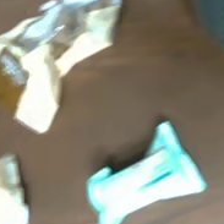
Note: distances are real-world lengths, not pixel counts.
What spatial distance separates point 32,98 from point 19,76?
3.2cm

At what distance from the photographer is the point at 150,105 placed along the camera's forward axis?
0.493 metres

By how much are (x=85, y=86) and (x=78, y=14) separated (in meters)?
0.092

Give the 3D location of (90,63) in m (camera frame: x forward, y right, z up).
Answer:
(0.523, -0.028, 0.065)

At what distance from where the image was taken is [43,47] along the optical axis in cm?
48.5

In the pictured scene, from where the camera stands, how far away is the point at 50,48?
495 millimetres

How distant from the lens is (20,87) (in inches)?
19.46

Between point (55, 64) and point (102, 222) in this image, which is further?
point (55, 64)

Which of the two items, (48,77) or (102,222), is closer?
(102,222)

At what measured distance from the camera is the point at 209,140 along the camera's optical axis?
0.469 metres

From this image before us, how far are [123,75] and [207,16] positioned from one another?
0.482 ft

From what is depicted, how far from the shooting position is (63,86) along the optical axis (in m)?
0.522

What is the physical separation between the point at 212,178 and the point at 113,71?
181mm

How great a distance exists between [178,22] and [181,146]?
16.3cm

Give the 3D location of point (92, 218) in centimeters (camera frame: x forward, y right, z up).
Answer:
(47.3, -2.2, -12.3)

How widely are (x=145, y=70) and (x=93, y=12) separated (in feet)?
0.316

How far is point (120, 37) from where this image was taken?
524mm

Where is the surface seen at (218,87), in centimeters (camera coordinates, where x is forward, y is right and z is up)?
(48.2, 13.2, 3.0)

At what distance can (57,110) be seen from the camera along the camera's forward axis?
1.689ft

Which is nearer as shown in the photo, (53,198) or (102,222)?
(102,222)

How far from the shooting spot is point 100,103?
506 millimetres
